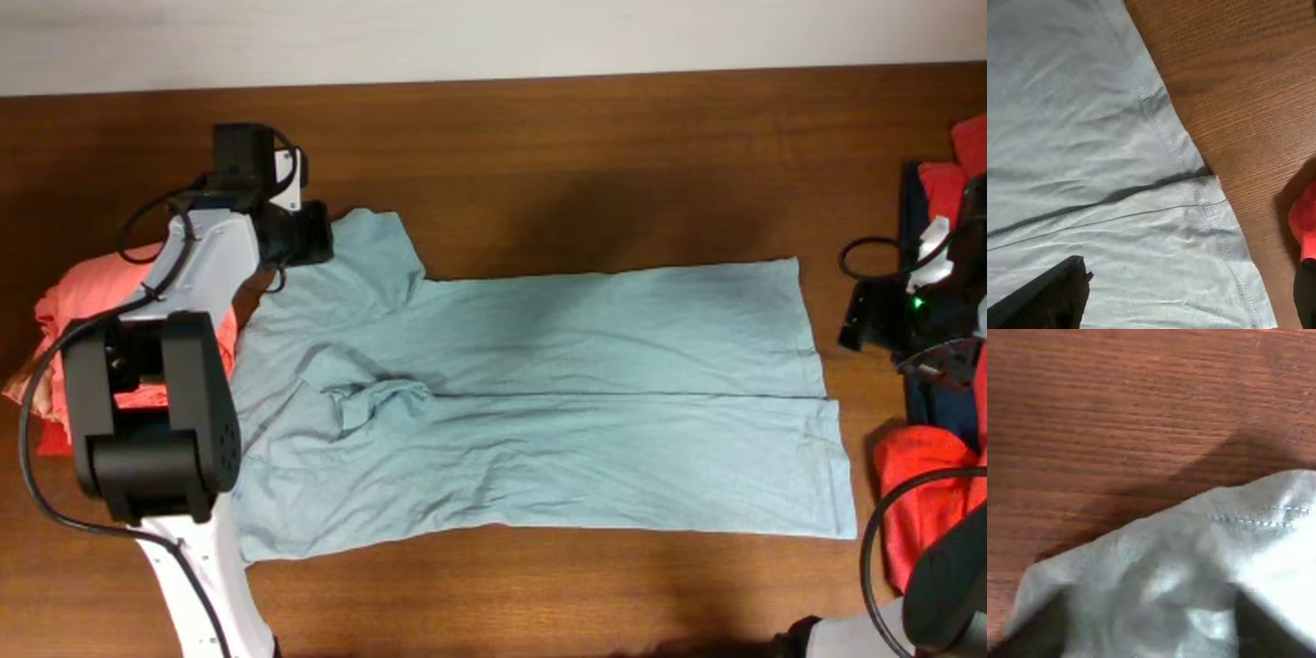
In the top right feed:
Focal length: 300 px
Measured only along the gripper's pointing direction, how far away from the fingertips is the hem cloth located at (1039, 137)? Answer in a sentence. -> Depth-wise, along the approach, the hem cloth located at (1039, 137) lies in front of the fingers by 0.134 m.
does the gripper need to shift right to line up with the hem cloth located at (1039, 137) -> no
